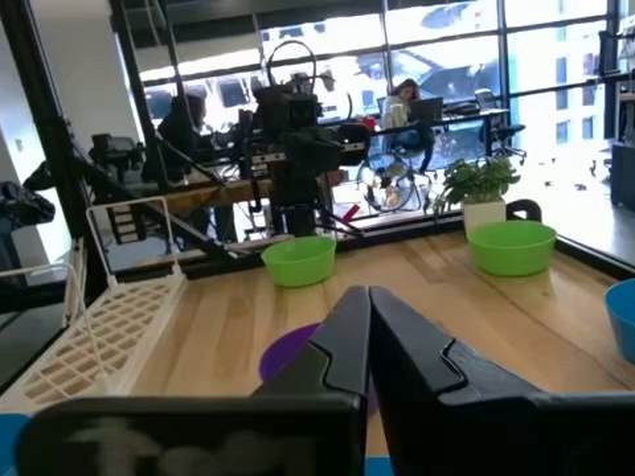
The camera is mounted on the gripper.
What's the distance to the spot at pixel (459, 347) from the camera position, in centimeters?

Around 7.2 cm

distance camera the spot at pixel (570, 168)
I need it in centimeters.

Around 412.5 cm

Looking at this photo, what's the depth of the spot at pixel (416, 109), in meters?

Around 3.932 m

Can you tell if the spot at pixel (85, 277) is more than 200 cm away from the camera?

No

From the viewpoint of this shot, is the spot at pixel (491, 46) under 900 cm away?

Yes

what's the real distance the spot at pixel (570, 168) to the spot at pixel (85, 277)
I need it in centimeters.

Around 451.5 cm

